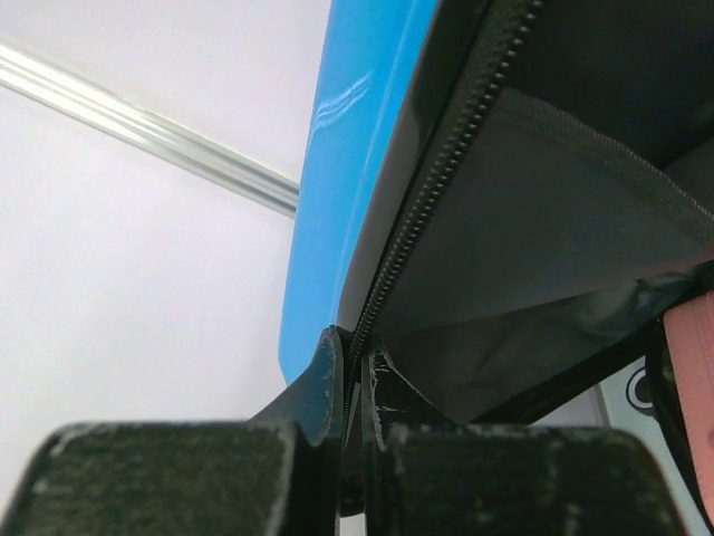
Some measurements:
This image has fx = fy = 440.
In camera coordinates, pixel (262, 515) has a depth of 0.032 m.
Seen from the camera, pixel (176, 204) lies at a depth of 0.460 m.
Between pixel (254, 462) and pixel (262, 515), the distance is 0.004 m.
